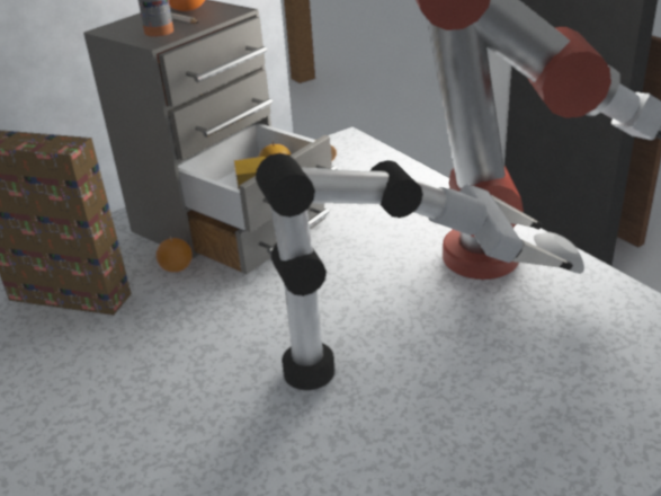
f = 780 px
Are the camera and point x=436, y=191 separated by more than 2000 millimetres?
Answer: no
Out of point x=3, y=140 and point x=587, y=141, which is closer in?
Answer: point x=3, y=140
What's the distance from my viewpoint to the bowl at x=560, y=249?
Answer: about 1135 millimetres
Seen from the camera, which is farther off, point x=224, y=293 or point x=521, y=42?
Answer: point x=224, y=293
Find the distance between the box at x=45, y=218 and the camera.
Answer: about 1177 millimetres
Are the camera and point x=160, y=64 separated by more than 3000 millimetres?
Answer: no
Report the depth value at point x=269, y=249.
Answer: about 1288 millimetres
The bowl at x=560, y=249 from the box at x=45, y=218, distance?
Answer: about 763 millimetres
